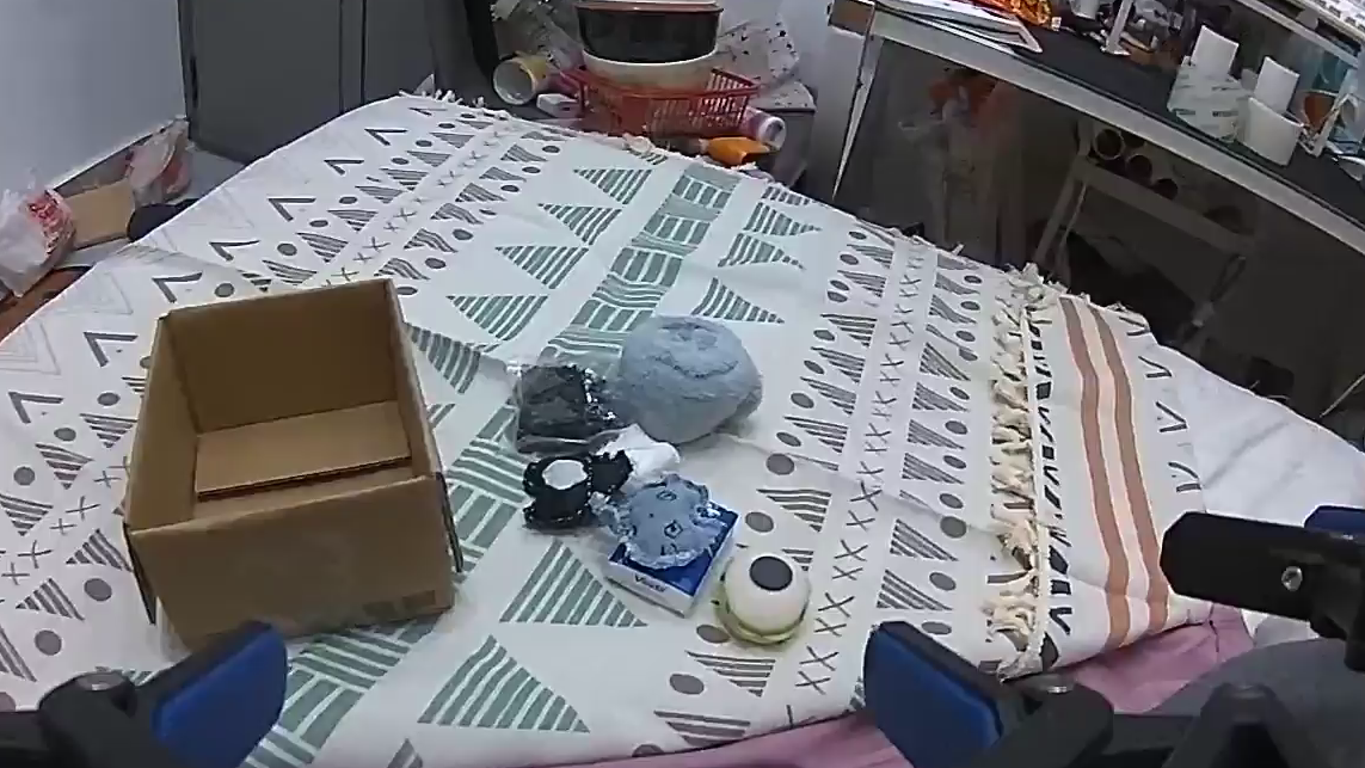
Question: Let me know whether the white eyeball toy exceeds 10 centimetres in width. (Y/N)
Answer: N

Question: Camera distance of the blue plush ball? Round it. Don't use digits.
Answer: fifty-four centimetres

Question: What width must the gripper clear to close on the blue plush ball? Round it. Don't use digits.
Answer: nine centimetres

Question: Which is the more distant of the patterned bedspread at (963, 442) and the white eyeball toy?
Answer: the patterned bedspread

